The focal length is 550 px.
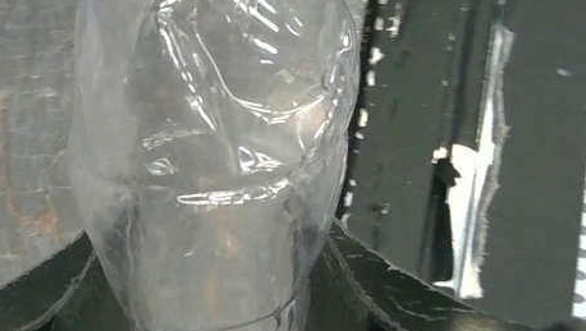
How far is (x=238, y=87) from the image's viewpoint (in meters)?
0.081

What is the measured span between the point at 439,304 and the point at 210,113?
4.1 centimetres

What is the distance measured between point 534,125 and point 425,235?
77mm

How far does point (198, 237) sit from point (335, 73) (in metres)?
0.033

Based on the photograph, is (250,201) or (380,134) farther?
(380,134)

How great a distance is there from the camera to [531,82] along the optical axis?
29.0 centimetres

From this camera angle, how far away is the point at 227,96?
0.264ft

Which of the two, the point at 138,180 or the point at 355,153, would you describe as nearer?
the point at 138,180

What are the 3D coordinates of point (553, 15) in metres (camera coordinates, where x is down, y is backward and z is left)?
(-0.077, -0.296, -0.132)

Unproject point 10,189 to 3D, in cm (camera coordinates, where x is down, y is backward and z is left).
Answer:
(1.2, -25.9, 14.0)

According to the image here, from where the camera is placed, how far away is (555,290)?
280mm

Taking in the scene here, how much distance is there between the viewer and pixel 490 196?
28.2 centimetres

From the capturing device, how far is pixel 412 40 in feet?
0.949

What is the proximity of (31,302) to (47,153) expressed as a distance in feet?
0.696

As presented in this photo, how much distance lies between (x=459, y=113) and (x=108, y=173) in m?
0.235

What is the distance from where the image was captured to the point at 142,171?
0.080 meters

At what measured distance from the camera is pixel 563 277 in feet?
0.924

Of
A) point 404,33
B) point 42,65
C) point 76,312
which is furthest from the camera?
point 404,33

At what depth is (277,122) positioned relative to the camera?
0.272ft

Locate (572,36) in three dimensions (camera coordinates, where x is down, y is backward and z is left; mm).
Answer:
(-66, -295, -140)

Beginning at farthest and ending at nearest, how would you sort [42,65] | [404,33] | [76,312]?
[404,33], [42,65], [76,312]
